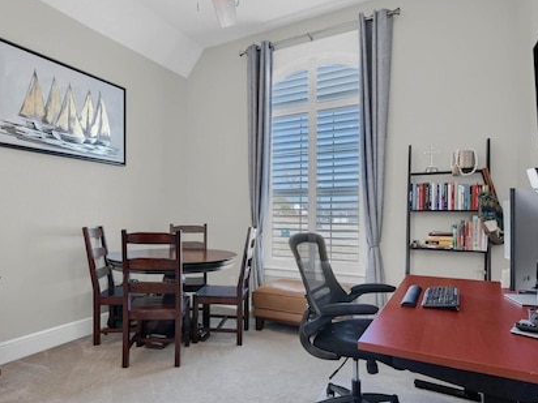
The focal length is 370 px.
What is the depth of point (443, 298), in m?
1.707
